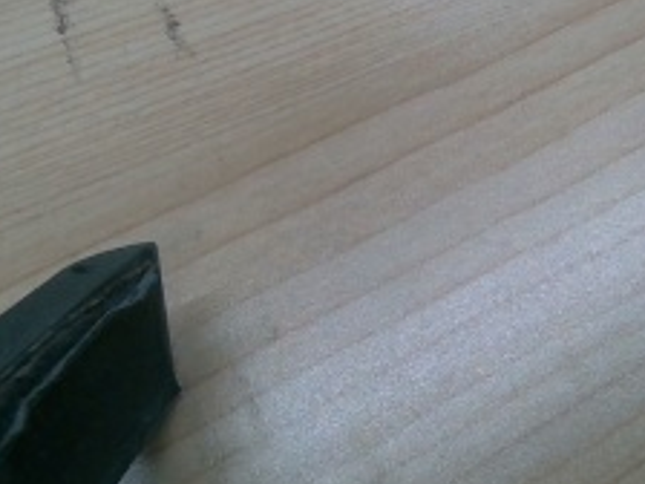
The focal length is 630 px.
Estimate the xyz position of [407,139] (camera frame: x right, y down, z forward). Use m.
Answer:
(0.016, -0.019, 0.116)

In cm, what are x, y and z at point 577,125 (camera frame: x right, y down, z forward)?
(4.8, -2.2, 11.3)

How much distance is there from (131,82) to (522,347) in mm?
91

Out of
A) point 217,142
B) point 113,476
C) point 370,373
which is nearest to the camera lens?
point 113,476

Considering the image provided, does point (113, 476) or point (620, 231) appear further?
point (620, 231)

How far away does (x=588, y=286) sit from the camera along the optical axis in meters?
0.099

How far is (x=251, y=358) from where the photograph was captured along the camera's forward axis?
102mm

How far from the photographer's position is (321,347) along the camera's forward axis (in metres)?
0.101

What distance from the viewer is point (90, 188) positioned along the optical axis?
12.0 cm

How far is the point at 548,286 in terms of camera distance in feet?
0.328

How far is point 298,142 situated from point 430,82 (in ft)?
0.094

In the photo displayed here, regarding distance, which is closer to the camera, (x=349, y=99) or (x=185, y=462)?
(x=185, y=462)

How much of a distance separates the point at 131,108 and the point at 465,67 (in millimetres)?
66

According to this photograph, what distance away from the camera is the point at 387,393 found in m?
0.096

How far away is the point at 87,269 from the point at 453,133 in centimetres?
6.7

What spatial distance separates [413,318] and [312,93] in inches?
1.96

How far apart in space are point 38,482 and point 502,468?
0.060 m

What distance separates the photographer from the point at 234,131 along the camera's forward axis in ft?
0.398

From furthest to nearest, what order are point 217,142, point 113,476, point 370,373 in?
point 217,142 > point 370,373 > point 113,476

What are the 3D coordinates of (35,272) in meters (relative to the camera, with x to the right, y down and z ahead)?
(-0.048, 0.005, 0.114)

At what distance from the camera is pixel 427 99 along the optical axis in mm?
119

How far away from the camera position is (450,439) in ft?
0.302

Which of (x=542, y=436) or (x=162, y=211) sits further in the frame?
(x=162, y=211)
